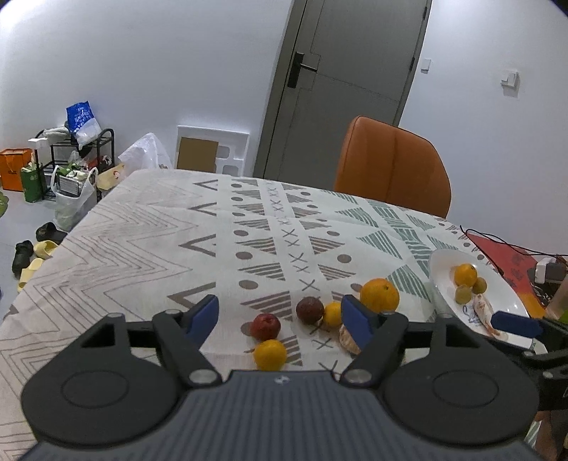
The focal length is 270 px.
sensor-to-larger glossy orange at (379, 295) distance: 247 mm
the brownish-purple round fruit at (310, 310) depth estimate: 226 mm
viewer distance to the dark red plum at (265, 326): 203 mm
the patterned tablecloth at (141, 244) range from camera: 265 mm
the small yellow-orange citrus at (270, 354) range from camera: 179 mm
the surface at (270, 60) farther than the surface at (230, 343) by: 1100 mm
the surface at (437, 51) camera depth: 1100 mm
the surface at (435, 292) distance from viewpoint: 262 mm
